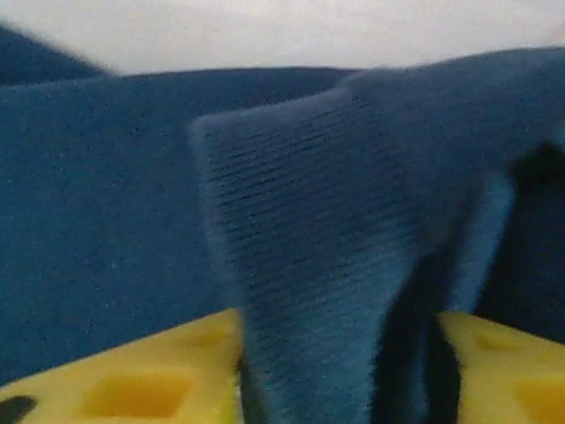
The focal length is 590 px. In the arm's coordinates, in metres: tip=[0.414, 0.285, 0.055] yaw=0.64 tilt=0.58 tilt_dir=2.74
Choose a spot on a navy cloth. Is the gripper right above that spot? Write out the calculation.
Navy cloth: pixel (561, 194)
Going straight down, the gripper lands at: (349, 338)
Offset right in the picture ≈ 0.033 m
Offset up in the picture ≈ 0.021 m
Picture right, in the arm's axes = (cos(yaw), sin(yaw)) = (cos(0.64), sin(0.64)) = (0.802, 0.597)
Picture up, in the arm's axes = (-sin(yaw), cos(yaw)) = (-0.597, 0.802)
Move = offset right × picture right + offset up × picture up = 0.033 × (0.802, 0.597) + 0.021 × (-0.597, 0.802) = (0.014, 0.037) m
New position = tip + move = (0.414, 0.285) + (0.014, 0.037) = (0.428, 0.322) m
Length of the move = √(0.014² + 0.037²) = 0.040 m
Lined up (within 0.02 m)? 0.040 ≥ 0.02, so no
